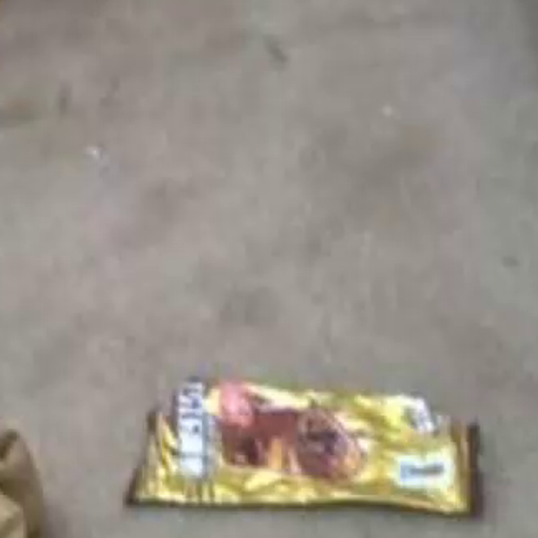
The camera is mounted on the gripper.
[request] Tell me how far into the scene the yellow-brown snack wrapper sits, measured from the camera. Report lengths in millimeters.
[reply] 503
[request] The yellow-brown snack wrapper, length end to end? Report lengths in millimeters.
[reply] 199
